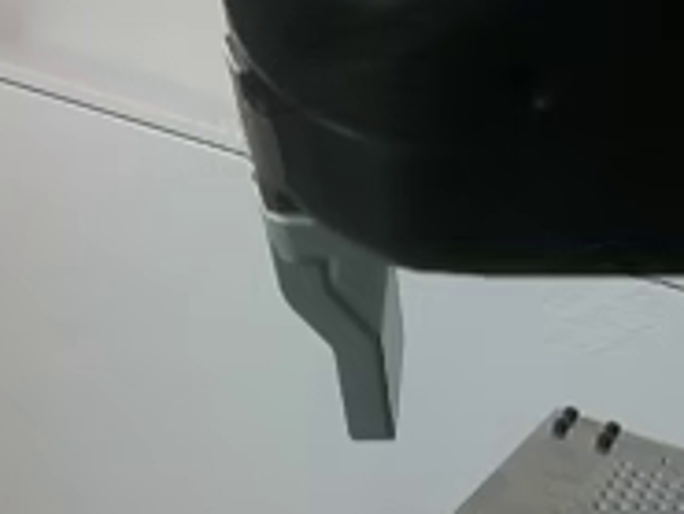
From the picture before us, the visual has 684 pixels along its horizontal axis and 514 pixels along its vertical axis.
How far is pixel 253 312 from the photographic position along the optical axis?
4.490 feet

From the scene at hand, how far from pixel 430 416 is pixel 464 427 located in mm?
42

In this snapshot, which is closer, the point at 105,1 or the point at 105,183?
the point at 105,183

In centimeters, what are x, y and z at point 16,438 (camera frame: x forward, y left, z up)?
(155.3, 42.5, -24.2)

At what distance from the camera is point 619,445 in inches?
27.64

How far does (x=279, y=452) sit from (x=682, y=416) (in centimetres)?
50.0

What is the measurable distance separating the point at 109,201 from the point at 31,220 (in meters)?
0.118

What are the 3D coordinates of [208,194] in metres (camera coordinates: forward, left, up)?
(1.368, 0.153, 0.072)

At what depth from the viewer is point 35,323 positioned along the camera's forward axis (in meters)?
1.507

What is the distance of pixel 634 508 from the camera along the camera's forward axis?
60.4 cm

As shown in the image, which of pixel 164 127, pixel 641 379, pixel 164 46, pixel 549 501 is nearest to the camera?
pixel 549 501

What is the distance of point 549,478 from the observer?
62.4cm

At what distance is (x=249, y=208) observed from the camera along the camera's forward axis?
134.8cm

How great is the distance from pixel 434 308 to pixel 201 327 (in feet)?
1.000

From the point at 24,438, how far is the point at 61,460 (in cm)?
6.0

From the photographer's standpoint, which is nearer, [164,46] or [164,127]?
[164,127]

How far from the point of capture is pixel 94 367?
1481 mm

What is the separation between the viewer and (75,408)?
150.4 cm

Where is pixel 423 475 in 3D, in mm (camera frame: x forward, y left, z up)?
(1311, -94, -257)

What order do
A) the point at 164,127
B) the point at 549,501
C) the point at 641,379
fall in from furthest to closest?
the point at 164,127, the point at 641,379, the point at 549,501

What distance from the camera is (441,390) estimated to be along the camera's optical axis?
1.281 m

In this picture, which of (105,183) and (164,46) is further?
(164,46)

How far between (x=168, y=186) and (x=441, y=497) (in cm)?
49.0
